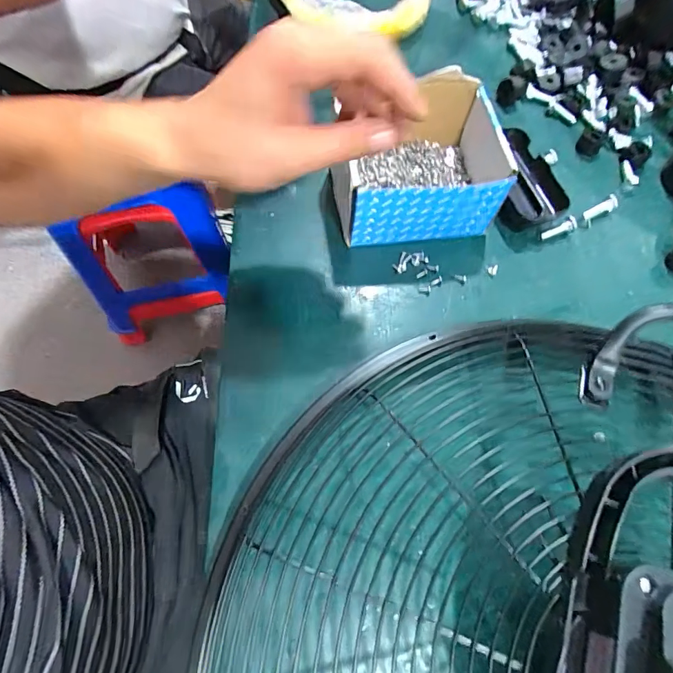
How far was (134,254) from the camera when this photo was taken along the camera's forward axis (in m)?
1.192

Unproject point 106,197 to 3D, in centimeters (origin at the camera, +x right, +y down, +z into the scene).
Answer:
(-16.6, -10.0, 29.8)

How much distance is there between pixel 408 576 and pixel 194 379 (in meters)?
0.308

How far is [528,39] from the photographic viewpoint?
470mm

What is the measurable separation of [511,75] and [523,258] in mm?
208

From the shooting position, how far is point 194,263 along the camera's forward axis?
1194mm

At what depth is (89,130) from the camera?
0.253m

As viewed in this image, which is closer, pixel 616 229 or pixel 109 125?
pixel 109 125

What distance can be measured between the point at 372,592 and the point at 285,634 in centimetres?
5.9

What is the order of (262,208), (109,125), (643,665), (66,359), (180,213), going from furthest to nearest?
(66,359), (180,213), (262,208), (109,125), (643,665)

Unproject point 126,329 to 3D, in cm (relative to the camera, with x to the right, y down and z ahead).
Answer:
(-51.0, -1.6, 100.7)

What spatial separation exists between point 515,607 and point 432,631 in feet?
0.179

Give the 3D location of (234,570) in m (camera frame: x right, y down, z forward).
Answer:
(-0.066, 0.152, 0.268)

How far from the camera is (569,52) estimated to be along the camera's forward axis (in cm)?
45.1

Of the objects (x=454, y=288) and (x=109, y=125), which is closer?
(x=109, y=125)

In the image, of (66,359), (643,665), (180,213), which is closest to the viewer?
(643,665)

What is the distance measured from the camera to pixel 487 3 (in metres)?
0.485

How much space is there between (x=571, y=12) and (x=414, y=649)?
2.161ft

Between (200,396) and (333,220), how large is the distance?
23.9cm

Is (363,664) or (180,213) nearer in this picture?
(363,664)

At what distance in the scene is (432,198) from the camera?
1.044 ft

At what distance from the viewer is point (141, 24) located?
531 millimetres

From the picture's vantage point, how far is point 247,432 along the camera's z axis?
0.979 feet
